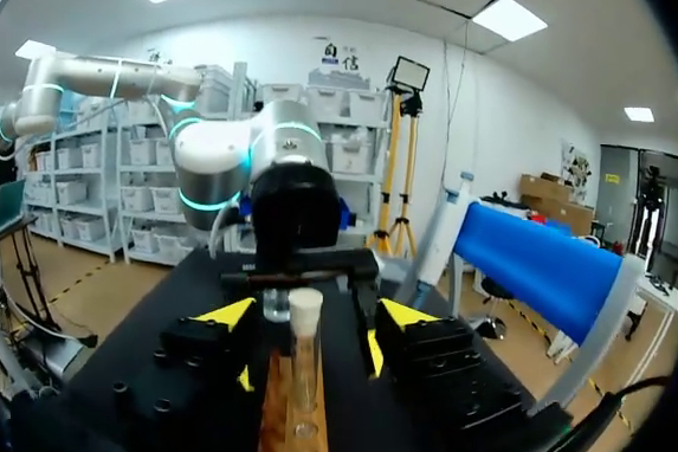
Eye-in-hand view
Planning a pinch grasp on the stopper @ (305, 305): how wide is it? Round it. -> I'd say 2 centimetres.
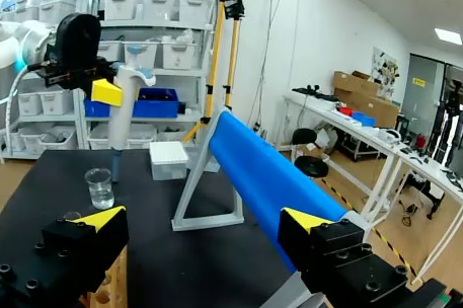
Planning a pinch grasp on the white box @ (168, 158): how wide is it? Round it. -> I'd say 11 centimetres.
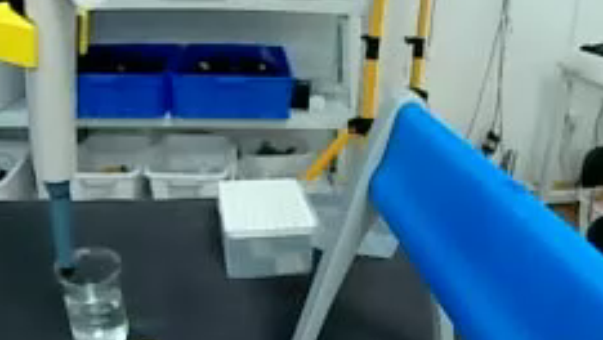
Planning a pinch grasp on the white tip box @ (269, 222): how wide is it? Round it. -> I'd say 11 centimetres.
